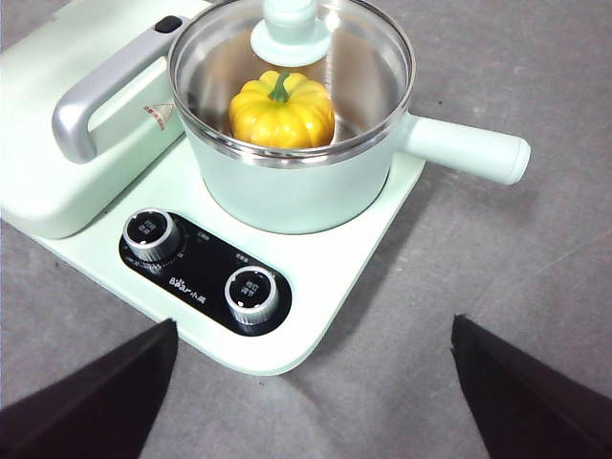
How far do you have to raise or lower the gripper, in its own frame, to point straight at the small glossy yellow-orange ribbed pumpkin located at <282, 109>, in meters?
up 0.039 meters
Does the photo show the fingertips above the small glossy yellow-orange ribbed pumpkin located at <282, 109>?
no
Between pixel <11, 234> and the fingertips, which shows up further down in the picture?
the fingertips
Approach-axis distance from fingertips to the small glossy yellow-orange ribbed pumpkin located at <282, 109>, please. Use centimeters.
21.9 centimeters
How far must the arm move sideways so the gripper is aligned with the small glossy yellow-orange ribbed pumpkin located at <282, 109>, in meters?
left 0.023 meters
